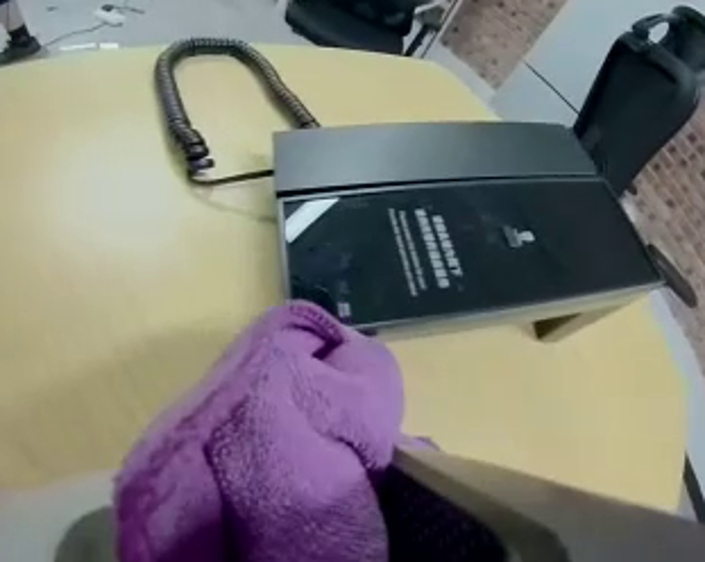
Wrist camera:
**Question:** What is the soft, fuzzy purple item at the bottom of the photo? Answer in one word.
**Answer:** Cloth

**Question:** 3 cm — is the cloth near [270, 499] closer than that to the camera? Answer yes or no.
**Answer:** No

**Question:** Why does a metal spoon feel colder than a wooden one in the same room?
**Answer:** Metal conducts heat away from your hand faster than wood does.

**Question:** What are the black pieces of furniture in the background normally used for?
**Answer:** They are normally used for sitting on.

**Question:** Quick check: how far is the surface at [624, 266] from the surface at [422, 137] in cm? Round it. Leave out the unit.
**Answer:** 12

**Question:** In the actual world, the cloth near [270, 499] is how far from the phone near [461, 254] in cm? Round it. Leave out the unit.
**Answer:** 12

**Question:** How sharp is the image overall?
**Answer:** Somewhat soft and blurry

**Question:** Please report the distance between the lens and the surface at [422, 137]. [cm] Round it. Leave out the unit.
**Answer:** 18

